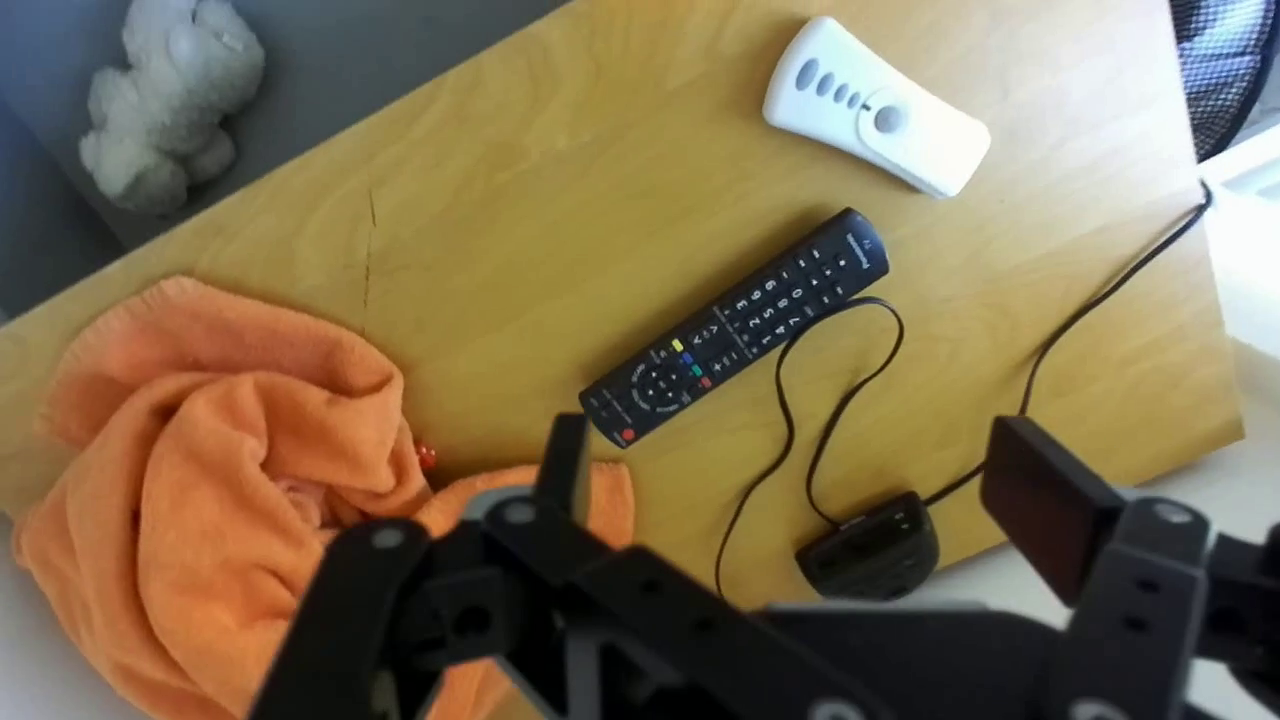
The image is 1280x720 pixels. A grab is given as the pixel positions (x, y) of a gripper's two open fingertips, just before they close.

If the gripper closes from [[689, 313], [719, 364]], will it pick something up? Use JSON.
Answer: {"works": false, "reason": "too_narrow"}

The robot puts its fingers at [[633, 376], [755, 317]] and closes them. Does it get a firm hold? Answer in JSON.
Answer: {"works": false, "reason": "too_narrow"}

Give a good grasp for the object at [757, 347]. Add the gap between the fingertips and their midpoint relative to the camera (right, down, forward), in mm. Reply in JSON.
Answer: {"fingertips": [[679, 284], [751, 376]], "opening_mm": 83, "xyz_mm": [48, -20, 480]}

